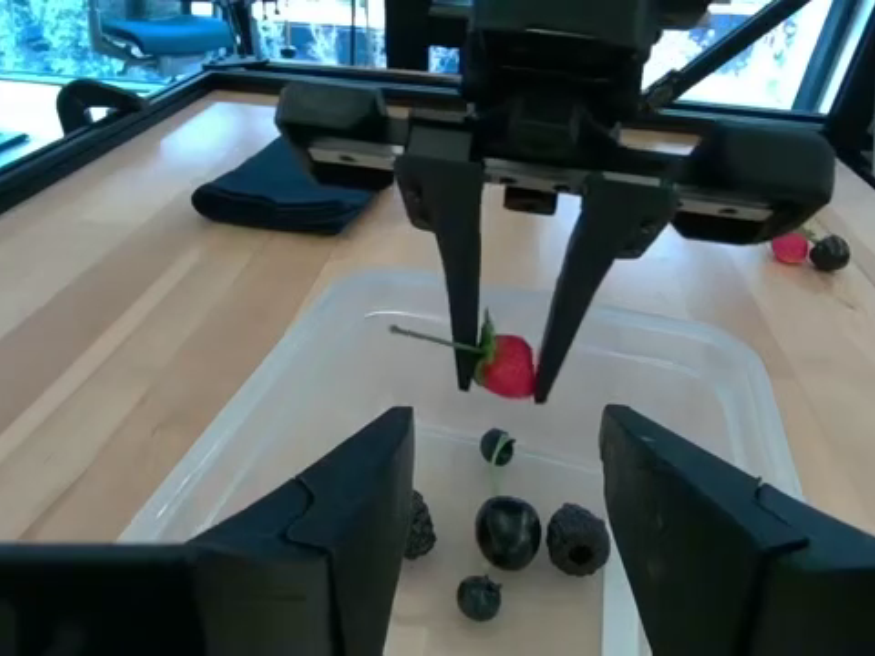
grip width for the small dark stemmed fruit at (507, 518) (millimetres): 23
nearest pick (the red strawberry at (790, 256), the tiny dark berry at (494, 436)): tiny dark berry
